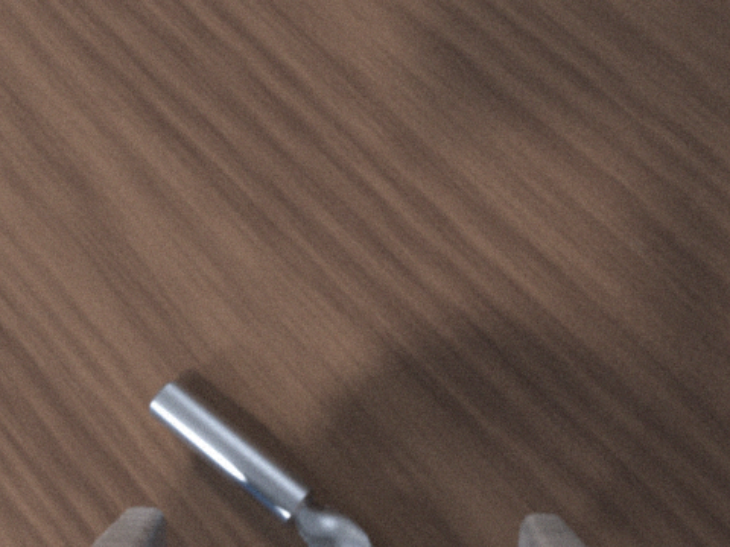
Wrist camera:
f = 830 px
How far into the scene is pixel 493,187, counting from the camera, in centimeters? 14 cm
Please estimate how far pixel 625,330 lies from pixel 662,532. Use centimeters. 3 cm
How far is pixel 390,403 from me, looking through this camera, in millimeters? 129 mm
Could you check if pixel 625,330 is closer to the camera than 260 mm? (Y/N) Y
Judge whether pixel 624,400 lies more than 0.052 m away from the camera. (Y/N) Y
